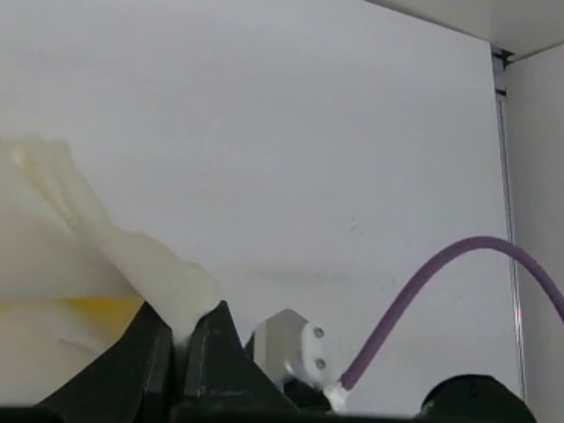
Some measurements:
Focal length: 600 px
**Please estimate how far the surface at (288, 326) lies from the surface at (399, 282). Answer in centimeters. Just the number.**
45.4

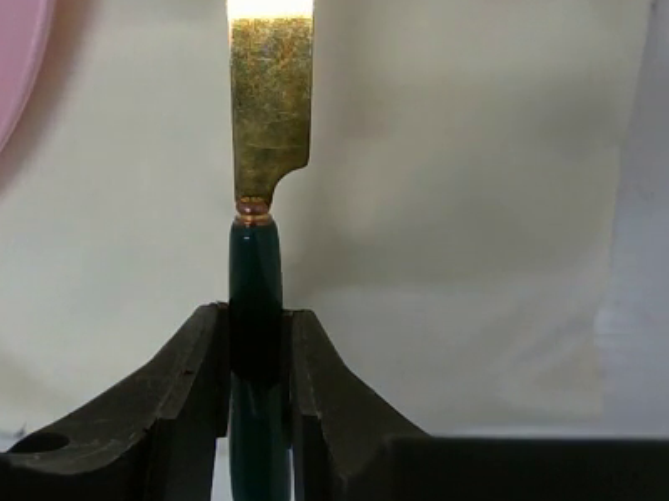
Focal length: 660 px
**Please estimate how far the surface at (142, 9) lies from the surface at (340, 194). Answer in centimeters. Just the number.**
6.9

